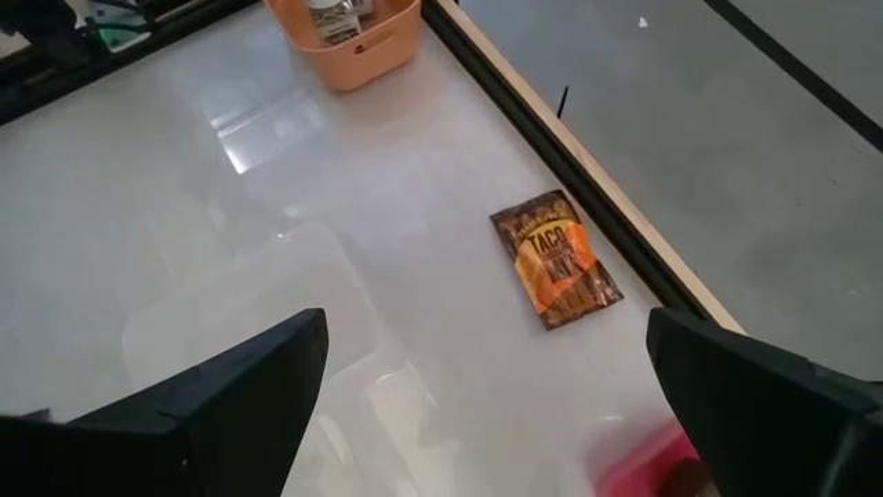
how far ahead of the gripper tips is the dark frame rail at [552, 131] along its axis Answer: Close to 37.5 centimetres.
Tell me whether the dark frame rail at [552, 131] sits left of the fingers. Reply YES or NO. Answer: NO
